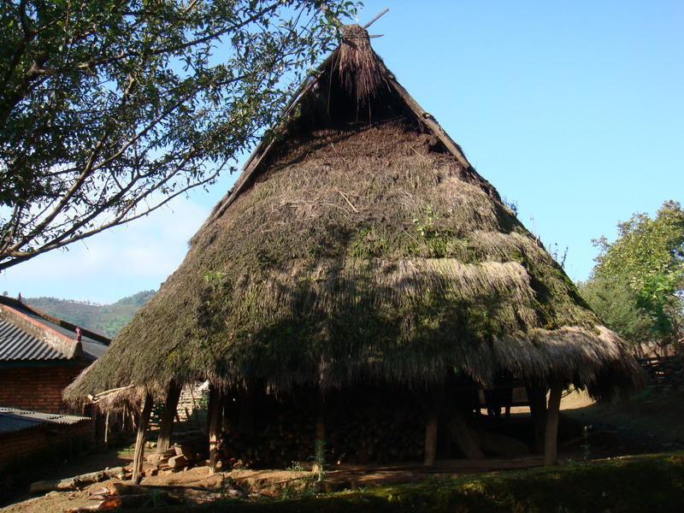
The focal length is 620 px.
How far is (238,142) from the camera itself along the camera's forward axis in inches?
295

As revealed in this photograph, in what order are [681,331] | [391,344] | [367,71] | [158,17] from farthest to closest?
[681,331]
[367,71]
[391,344]
[158,17]

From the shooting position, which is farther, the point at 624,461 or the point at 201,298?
the point at 201,298

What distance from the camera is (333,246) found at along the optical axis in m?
10.1

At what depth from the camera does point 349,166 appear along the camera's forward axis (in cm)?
1225

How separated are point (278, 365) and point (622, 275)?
18.2 meters

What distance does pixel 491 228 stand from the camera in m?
10.6

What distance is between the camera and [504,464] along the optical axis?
9469 mm

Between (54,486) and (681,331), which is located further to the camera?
(681,331)

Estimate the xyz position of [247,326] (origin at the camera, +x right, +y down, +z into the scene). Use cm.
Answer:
(-139, 103, 918)

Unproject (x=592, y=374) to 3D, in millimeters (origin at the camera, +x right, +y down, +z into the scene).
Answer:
(3447, 1627, 8570)

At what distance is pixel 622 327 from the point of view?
68.4 ft

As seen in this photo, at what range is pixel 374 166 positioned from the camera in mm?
12195

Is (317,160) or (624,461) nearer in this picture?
(624,461)

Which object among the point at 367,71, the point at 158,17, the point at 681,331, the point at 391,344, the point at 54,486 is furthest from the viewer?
the point at 681,331

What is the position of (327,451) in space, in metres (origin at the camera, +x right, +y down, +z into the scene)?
(-0.24, 3.14, 10.09)

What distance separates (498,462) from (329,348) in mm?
3251

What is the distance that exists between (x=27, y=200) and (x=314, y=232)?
4718 millimetres

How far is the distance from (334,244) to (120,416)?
12.0 meters

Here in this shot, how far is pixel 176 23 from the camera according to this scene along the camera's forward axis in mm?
6816

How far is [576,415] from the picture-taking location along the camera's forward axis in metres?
19.2

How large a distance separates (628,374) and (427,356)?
305 centimetres

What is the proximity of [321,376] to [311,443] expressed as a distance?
2.13m
